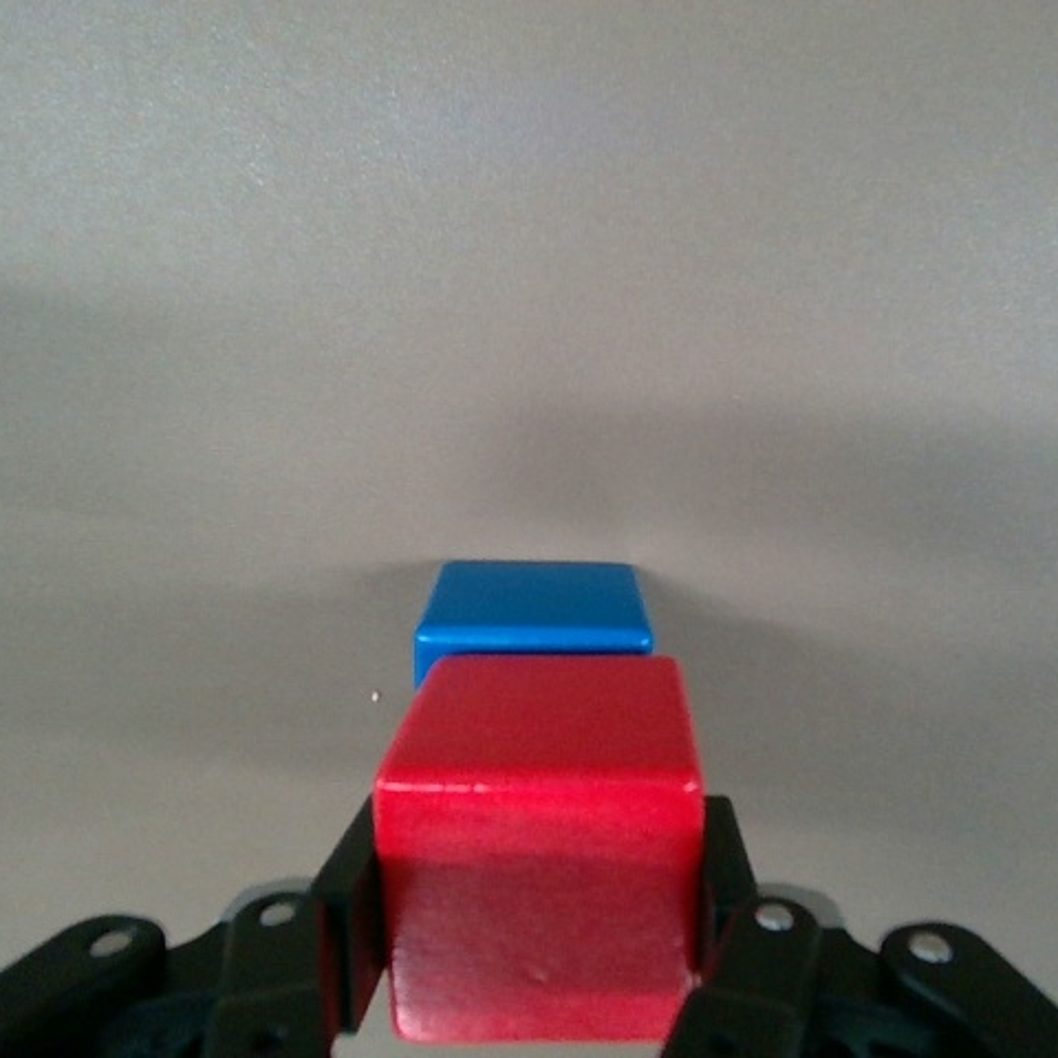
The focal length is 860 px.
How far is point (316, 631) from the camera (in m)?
0.23
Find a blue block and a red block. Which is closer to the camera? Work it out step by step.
Blue block: pixel (490, 607), depth ~ 19.0 cm
Red block: pixel (541, 787), depth ~ 13.0 cm
Comparison: 13.0 < 19.0
Closer: red block
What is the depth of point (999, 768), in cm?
24.3
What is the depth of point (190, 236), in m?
0.20
